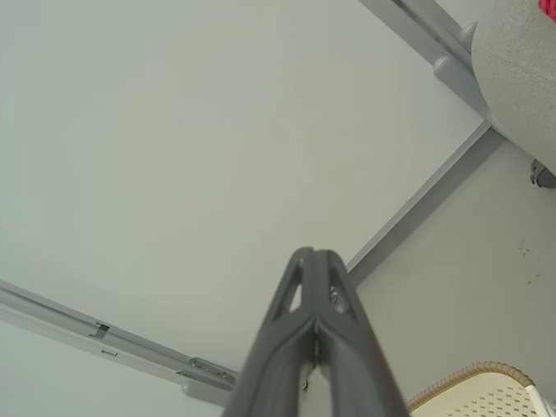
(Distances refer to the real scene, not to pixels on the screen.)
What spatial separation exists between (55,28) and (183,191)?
361 millimetres

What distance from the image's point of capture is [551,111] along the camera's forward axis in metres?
0.318

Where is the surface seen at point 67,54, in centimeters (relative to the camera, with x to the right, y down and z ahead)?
(-37.0, -27.1, 73.3)

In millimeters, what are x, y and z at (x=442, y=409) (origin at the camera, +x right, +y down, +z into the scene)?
(202, 248, 468)

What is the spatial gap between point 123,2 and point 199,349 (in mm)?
840

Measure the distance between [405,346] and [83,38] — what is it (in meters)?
0.813

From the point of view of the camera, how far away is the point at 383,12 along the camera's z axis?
68.5cm

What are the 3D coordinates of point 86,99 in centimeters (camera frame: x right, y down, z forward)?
(-35.5, -20.2, 77.0)

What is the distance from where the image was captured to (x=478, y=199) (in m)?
0.788

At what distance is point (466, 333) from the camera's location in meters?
0.650

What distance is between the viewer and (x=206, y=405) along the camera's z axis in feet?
3.261

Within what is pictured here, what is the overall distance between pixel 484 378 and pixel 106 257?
2.685 ft

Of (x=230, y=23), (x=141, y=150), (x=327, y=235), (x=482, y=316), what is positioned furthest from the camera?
(x=327, y=235)

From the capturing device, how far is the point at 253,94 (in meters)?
0.759

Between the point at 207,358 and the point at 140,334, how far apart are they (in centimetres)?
19.5

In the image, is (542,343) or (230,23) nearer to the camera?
(542,343)

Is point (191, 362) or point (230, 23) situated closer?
point (230, 23)

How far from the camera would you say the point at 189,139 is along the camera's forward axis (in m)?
0.804

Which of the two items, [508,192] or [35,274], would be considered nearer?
[508,192]

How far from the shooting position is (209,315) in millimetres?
1032

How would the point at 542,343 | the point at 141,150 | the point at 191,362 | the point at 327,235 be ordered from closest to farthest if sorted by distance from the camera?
the point at 542,343, the point at 141,150, the point at 327,235, the point at 191,362

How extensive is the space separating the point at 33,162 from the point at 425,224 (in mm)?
841

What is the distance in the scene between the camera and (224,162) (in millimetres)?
826
